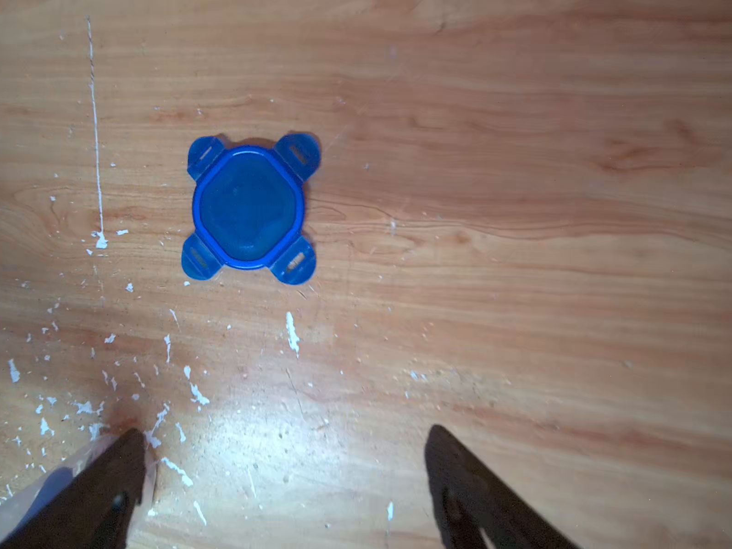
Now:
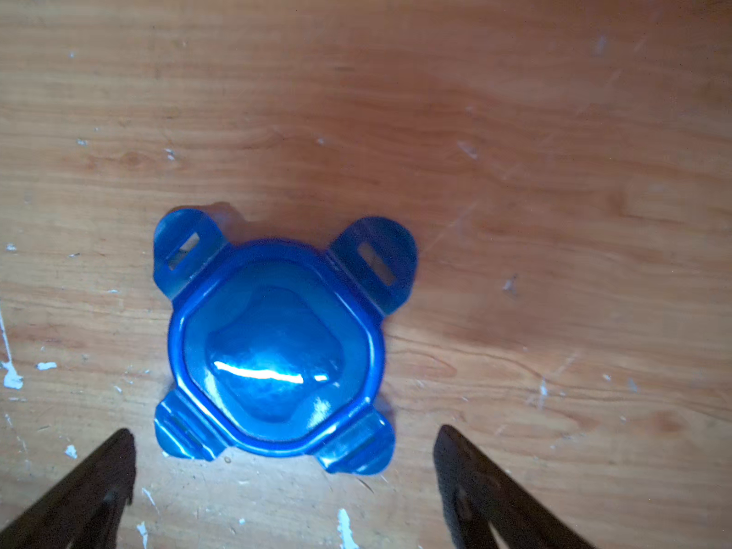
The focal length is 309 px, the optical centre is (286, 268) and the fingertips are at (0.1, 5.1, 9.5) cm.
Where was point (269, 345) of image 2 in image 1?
[244, 202]
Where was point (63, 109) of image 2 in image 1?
[148, 93]
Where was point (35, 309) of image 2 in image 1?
[120, 198]
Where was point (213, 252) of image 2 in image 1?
[218, 153]
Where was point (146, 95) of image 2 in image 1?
[189, 84]
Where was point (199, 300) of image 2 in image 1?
[210, 178]
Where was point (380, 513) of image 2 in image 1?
[310, 313]
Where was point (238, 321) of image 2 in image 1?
[229, 190]
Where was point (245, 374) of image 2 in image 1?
[231, 219]
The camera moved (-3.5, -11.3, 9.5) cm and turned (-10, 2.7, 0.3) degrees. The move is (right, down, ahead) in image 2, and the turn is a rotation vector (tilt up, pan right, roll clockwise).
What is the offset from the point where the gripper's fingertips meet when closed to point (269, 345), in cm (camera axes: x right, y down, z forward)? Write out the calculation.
In image 1: (244, 202)
Lens distortion: small
Without the rotation = (244, 202) rotated by (10, -2.7, -0.3) degrees = (226, 142)
Parallax in y = 142 - 345 = -203 px
Pixels from centre = 142 - 268 = -126 px
Depth = (focal length · move down - pixels from centre · move ahead) / parallax = (309 · (-11.3) - (-126) · 9.5) / (-203) = (-3491.7 - (-1197)) / (-203) = -2294.7 / (-203) = 11.3 cm
Right of the camera ≈ -0.6 cm
Down from the camera ≈ 2.6 cm
Offset = (right, down, depth) - fingertips = (-0.6, 2.6, 11.3) - (0.1, 5.1, 9.5) = (-0.7, -2.5, 1.8) cm
Between the fingers? no
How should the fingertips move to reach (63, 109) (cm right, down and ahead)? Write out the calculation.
In image 1: (148, 93)
Lens distortion: small, but non-square pixels can throw off triangulation
Depth ≈ 12.0 cm
Right of the camera ≈ -8.7 cm
Down from the camera ≈ -5.7 cm
Offset = (right, down, depth) - fingertips = (-8.7, -5.7, 12.0) - (0.1, 5.1, 9.5) = (-8.8, -10.8, 2.5) cm
Between the fingers? no
